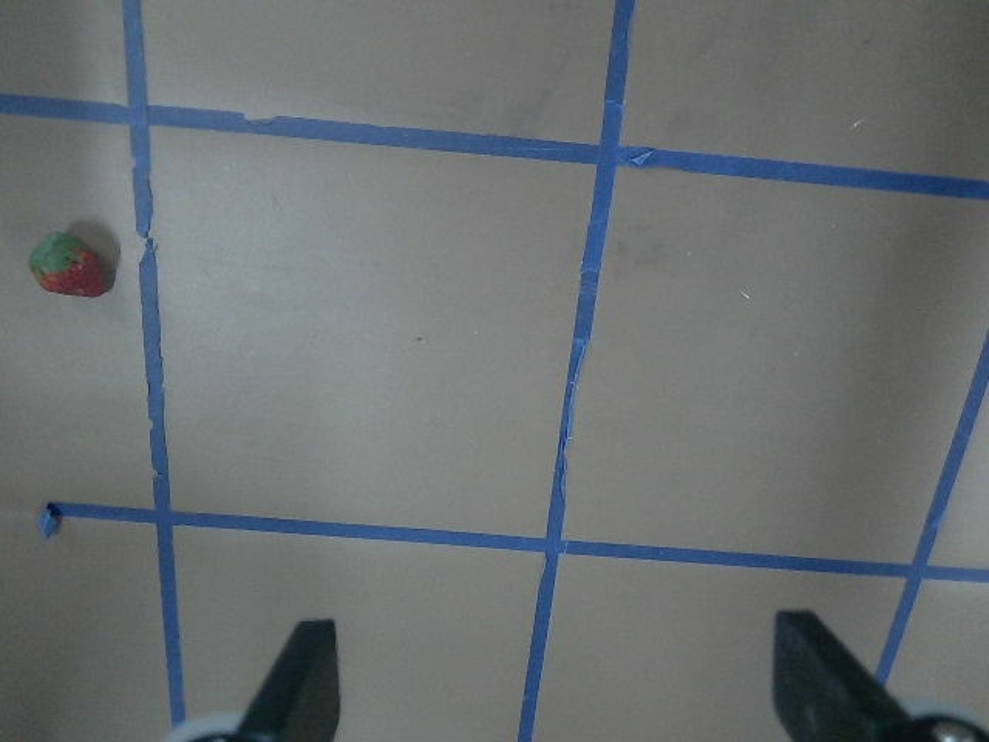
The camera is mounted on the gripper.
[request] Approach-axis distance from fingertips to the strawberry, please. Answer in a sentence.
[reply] In the gripper's forward direction, the gap from the tips to the strawberry measures 21.1 cm.
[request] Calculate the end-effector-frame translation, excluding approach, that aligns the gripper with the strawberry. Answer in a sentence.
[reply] Aligning the claw with the strawberry in the gripper frame takes 23.3 cm left and 9.0 cm up.
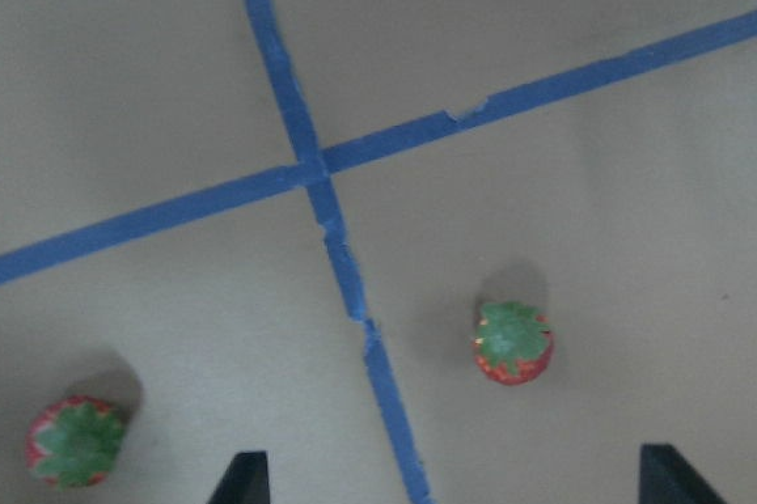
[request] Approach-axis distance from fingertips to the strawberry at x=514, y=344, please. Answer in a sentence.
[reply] In the gripper's forward direction, the gap from the tips to the strawberry at x=514, y=344 measures 6.0 cm.
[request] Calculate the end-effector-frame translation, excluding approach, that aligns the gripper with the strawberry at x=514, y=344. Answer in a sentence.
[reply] Aligning the claw with the strawberry at x=514, y=344 in the gripper frame takes 2.7 cm right and 1.5 cm up.
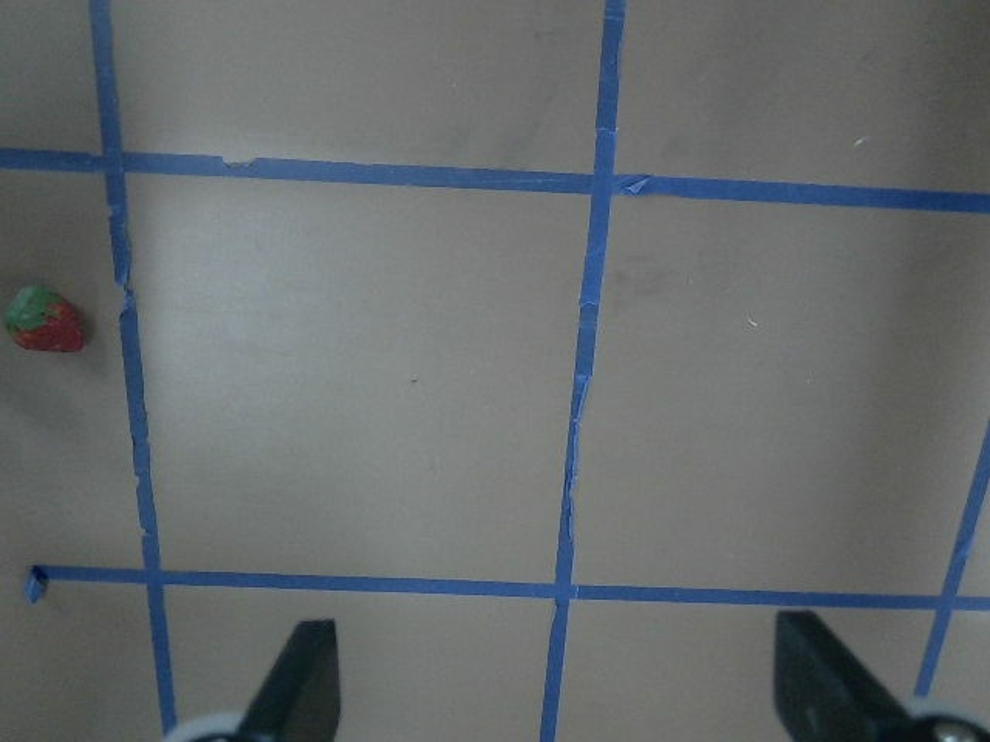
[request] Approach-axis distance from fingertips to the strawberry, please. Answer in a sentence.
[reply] In the gripper's forward direction, the gap from the tips to the strawberry measures 19.3 cm.
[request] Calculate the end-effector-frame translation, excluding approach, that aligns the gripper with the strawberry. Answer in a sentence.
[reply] Aligning the claw with the strawberry in the gripper frame takes 23.6 cm left and 6.3 cm up.
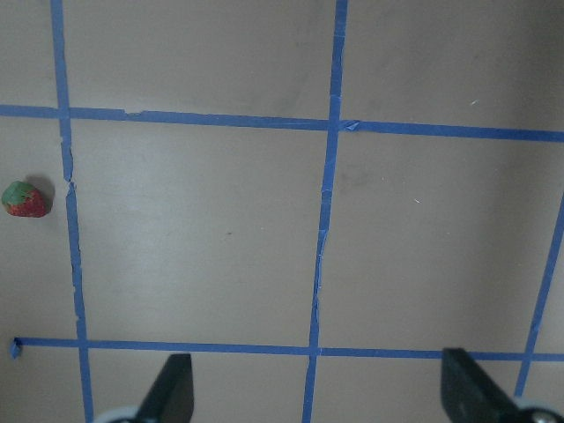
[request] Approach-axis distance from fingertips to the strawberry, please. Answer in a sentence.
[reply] In the gripper's forward direction, the gap from the tips to the strawberry measures 20.1 cm.
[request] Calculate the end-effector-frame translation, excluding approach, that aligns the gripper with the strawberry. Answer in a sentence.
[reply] Aligning the claw with the strawberry in the gripper frame takes 24.3 cm left and 4.8 cm up.
